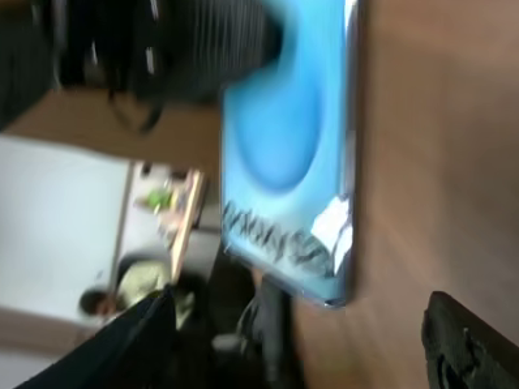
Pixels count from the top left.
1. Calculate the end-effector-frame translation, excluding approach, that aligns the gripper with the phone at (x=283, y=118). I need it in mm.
Left: 5 mm, up: 29 mm
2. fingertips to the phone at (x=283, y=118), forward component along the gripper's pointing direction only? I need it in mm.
About 46 mm
